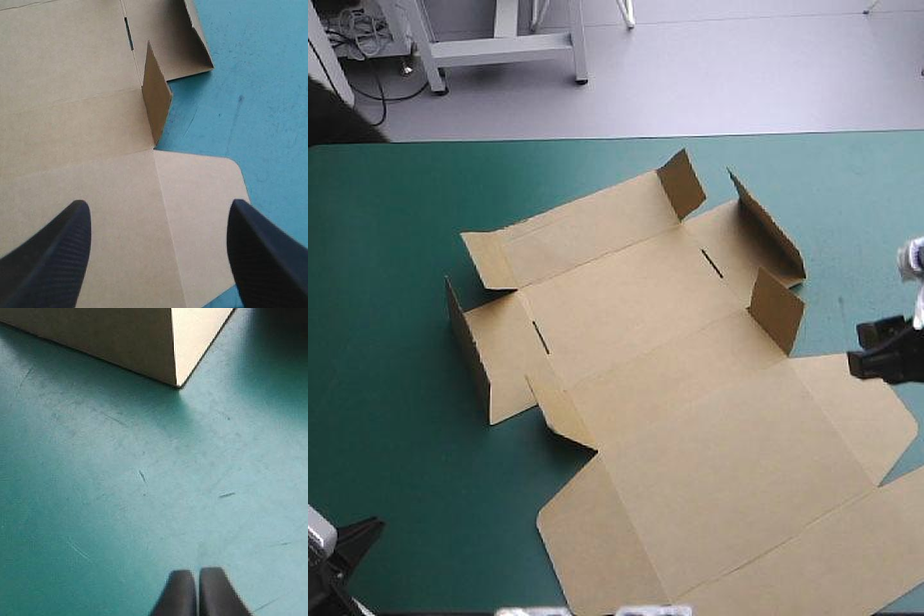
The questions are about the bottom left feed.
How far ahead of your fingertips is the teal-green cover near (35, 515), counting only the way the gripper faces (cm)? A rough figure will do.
15
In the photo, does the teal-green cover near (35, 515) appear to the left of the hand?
yes
